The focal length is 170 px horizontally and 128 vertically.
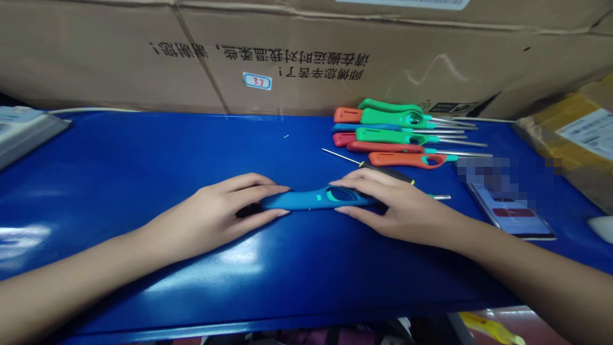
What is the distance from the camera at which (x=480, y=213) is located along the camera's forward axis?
246 mm

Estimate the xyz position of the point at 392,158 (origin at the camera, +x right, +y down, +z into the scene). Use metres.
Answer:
(0.139, -0.030, 0.271)

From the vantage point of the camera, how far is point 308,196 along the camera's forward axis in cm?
21.2

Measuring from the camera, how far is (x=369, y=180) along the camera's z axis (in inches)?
7.75

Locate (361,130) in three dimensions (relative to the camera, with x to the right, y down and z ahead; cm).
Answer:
(9.1, -9.2, 27.6)

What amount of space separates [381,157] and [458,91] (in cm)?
22.9

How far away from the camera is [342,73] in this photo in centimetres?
26.2

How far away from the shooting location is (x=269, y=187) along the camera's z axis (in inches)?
7.42

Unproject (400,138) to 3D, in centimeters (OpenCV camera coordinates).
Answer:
(16.1, -7.7, 28.7)

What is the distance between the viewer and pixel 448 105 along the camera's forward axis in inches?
13.67

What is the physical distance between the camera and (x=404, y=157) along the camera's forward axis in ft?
0.906

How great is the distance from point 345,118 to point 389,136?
0.294 feet

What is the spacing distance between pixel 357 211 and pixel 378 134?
6.89 inches

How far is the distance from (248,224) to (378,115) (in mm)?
309

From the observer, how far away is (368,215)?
193 millimetres

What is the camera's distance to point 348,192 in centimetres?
23.3
